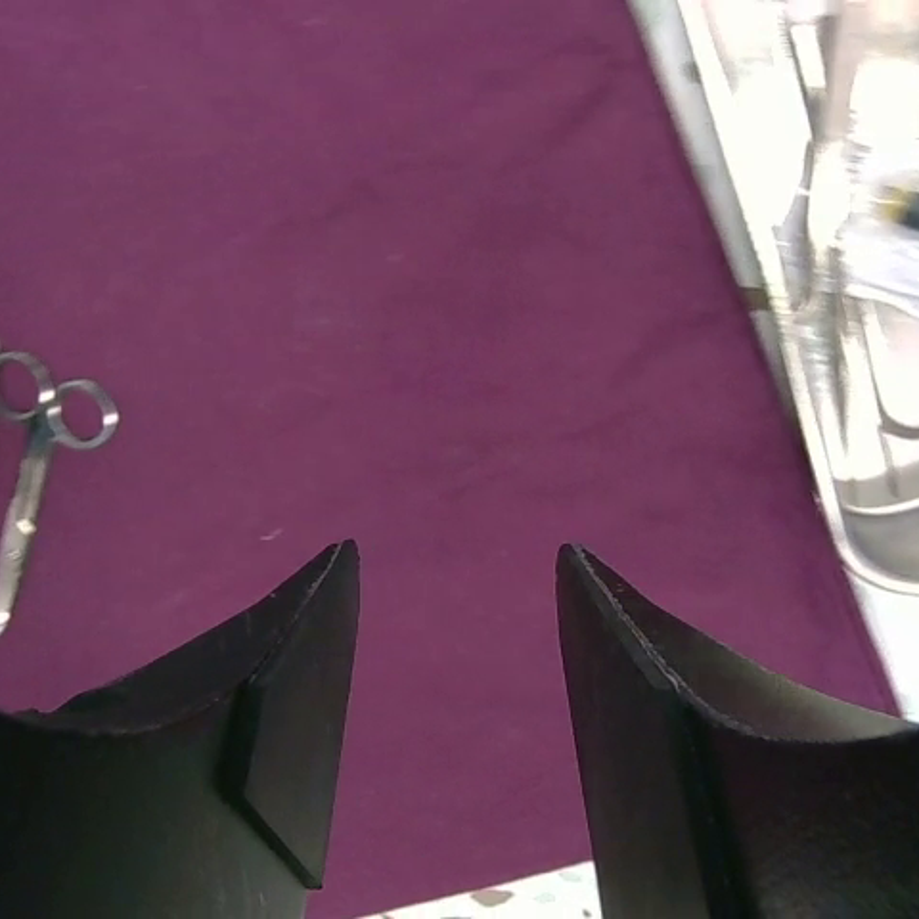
Question: Report the distance the shiny steel tray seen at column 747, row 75 lies ahead of the fingertips along the gripper's heading.
a. 75 millimeters
b. 36 millimeters
c. 335 millimeters
d. 159 millimeters
Answer: d

Question: Tell me which way, left or right, the TCP should go for the shiny steel tray.
a. right
b. left
Answer: a

